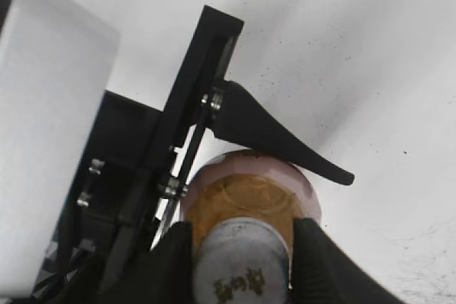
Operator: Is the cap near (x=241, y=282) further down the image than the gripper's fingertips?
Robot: yes
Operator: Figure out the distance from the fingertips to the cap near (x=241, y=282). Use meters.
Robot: 0.017 meters
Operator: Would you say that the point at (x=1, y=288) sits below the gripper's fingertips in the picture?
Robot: yes
